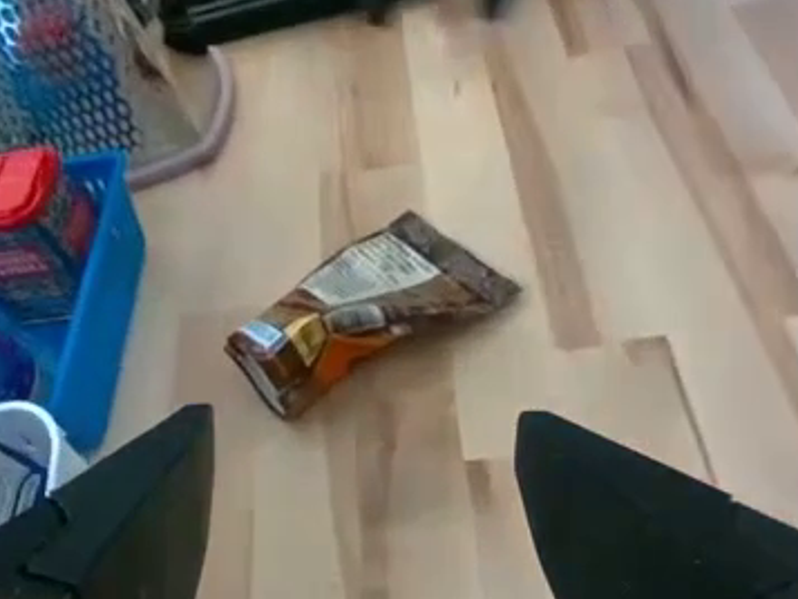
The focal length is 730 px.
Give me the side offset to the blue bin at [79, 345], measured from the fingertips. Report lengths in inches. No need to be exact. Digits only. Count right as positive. -4
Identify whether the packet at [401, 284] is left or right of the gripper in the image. right
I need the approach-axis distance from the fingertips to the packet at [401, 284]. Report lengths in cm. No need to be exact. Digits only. 21
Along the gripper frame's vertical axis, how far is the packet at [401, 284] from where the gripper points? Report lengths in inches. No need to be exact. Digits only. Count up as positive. -2
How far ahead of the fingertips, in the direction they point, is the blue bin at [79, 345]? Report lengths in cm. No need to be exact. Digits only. 19
